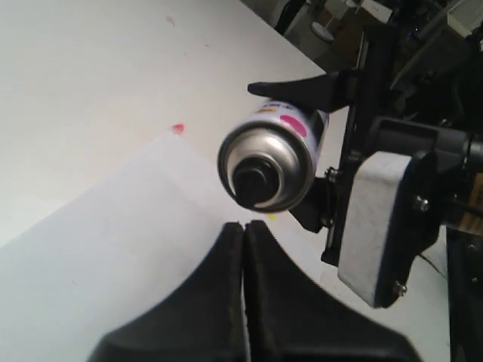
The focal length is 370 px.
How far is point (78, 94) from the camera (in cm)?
40.4
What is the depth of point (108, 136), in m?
0.387
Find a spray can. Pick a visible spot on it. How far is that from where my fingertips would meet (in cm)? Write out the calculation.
Where the fingertips would meet: at (245, 263), depth ≈ 12.0 cm
Spray can: at (269, 154), depth ≈ 20.0 cm
Forward = object depth - fingertip depth = 20.0 - 12.0 = 8.0 cm
Right of the fingertips ≈ 1.4 cm
Down from the fingertips ≈ -3.7 cm
Distance = sqrt(forward^2 + right^2 + down^2) = sqrt(8.0^2 + 1.4^2 + (-3.7)^2) = 8.9 cm
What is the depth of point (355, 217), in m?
0.182
